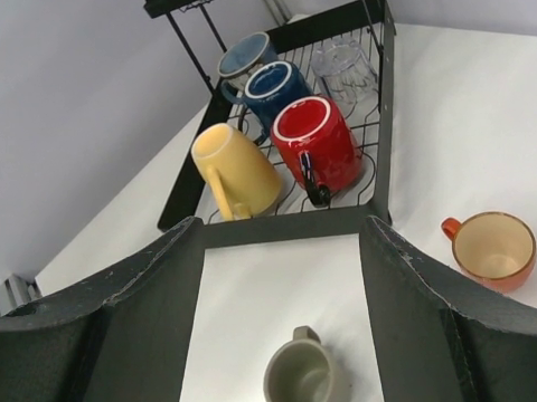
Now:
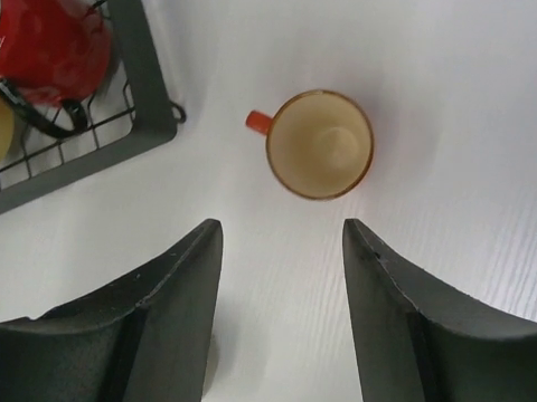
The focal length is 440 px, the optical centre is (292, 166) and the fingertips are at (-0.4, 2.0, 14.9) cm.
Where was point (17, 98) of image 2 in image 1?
[305, 168]
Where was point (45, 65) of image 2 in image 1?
[327, 158]
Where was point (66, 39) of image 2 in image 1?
[344, 151]
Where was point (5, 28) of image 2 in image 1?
[322, 130]
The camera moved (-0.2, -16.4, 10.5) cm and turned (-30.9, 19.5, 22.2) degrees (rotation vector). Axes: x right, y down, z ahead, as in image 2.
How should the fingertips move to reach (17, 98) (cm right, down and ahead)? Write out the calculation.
Same point in image 1: (305, 168)
Lens distortion: small
With the camera's turn undone = (305, 168) rotated by (30.9, -19.5, -22.2) degrees = (85, -70)
Shift in y = -70 - 98 = -168 px
Pixels from centre = -70 - 166 = -236 px
Depth = (focal length * move down - pixels from centre * move ahead) / shift = (440 * (-16.4) - (-236) * 10.5) / (-168) = (-7216 - (-2478)) / (-168) = -4738 / (-168) = 28.2 cm
Right of the camera: about -17.9 cm
Down from the camera: about -4.4 cm
From the fingertips = (right, down, depth) - fingertips = (-17.9, -4.4, 28.2) - (-0.4, 2.0, 14.9) = (-17.5, -6.4, 13.3) cm
Between the fingers? no
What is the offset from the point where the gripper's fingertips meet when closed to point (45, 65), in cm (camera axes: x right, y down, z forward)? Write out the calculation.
Same point in image 1: (327, 158)
Lens distortion: small
With the camera's turn undone = (327, 158) rotated by (30.9, -19.5, -22.2) degrees = (105, -92)
Shift in y = -92 - 65 = -157 px
Pixels from centre = -92 - 166 = -258 px
Depth = (focal length * move down - pixels from centre * move ahead) / shift = (440 * (-16.4) - (-258) * 10.5) / (-157) = (-7216 - (-2709)) / (-157) = -4507 / (-157) = 28.7 cm
Right of the camera: about -16.3 cm
Down from the camera: about -6.7 cm
From the fingertips = (right, down, depth) - fingertips = (-16.3, -6.7, 28.7) - (-0.4, 2.0, 14.9) = (-15.9, -8.7, 13.8) cm
Between the fingers? no
